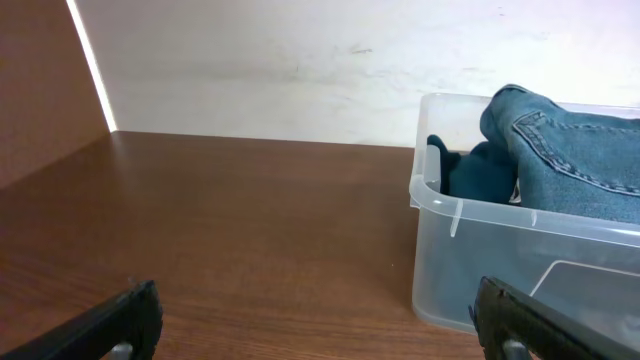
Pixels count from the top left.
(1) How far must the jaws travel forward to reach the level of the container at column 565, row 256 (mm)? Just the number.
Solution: 90
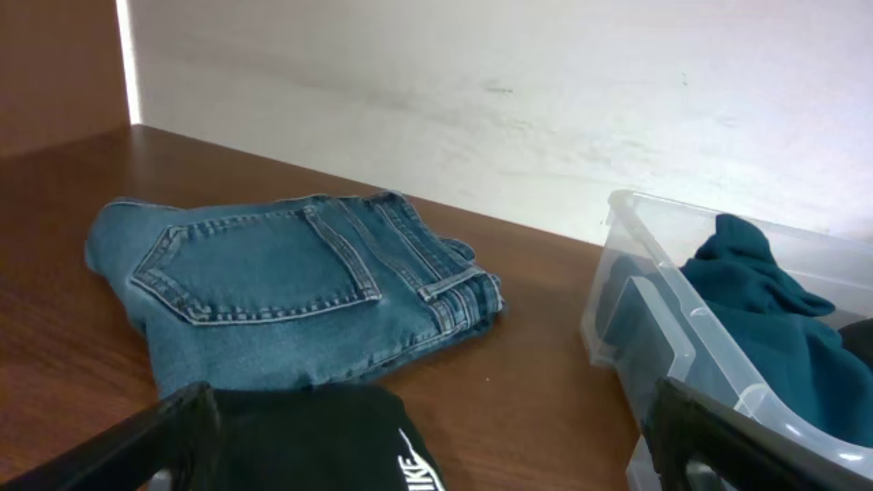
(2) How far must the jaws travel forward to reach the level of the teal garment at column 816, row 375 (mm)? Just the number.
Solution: 140
